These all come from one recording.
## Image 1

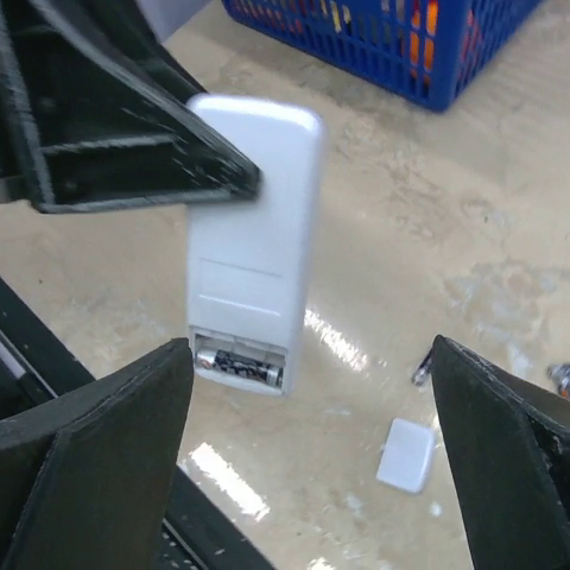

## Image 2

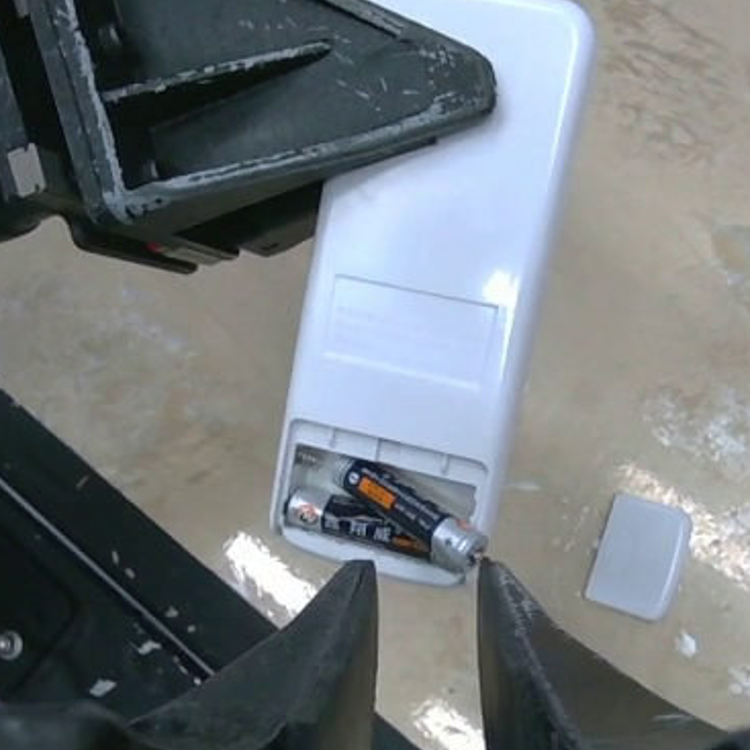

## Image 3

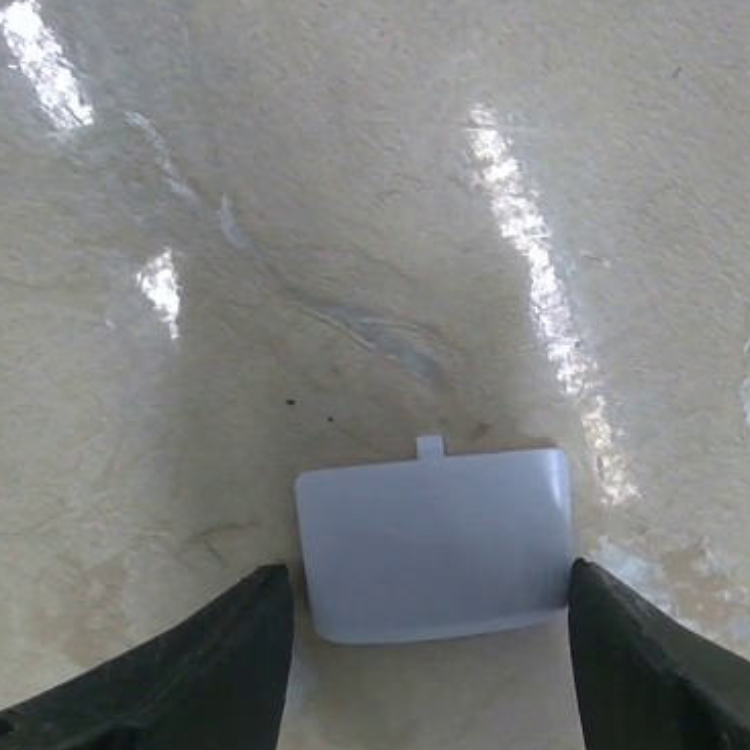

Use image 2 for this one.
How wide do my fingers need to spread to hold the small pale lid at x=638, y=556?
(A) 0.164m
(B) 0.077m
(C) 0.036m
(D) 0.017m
C
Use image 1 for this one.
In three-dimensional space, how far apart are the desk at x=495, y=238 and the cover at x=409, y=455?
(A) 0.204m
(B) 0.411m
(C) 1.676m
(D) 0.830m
A
